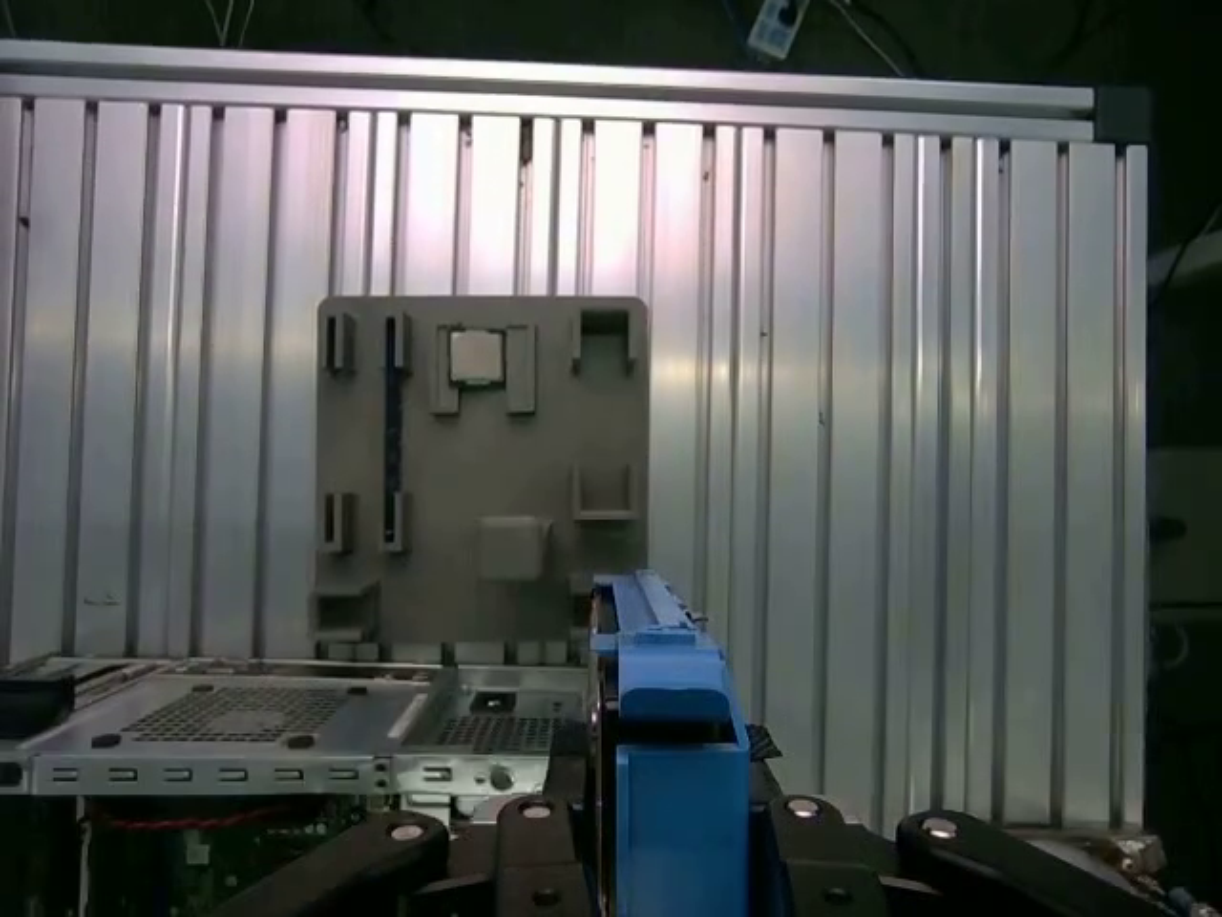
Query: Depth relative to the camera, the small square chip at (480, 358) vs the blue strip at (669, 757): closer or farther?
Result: farther
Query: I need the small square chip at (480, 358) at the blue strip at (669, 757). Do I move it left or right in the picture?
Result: right
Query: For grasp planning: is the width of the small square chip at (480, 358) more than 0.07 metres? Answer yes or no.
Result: no
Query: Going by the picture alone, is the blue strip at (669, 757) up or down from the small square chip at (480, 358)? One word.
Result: down
